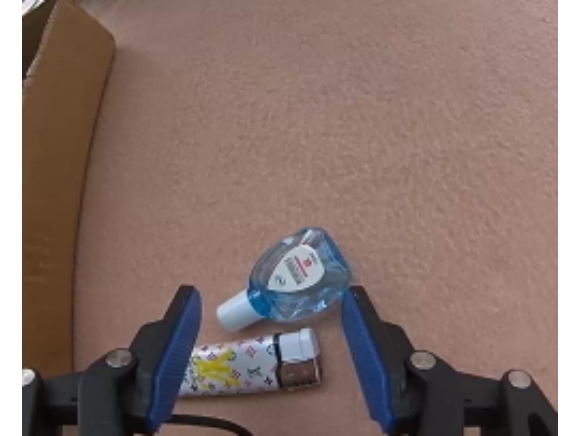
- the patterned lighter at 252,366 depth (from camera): 11.9 cm.
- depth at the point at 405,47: 13.7 cm.
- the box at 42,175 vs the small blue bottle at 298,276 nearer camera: The small blue bottle.
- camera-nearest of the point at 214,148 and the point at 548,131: The point at 548,131.
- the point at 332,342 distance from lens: 12.6 cm.
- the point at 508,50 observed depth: 12.0 cm.
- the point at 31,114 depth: 13.1 cm.
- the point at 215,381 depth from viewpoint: 12.2 cm.
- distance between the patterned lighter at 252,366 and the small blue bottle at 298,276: 4.0 cm.
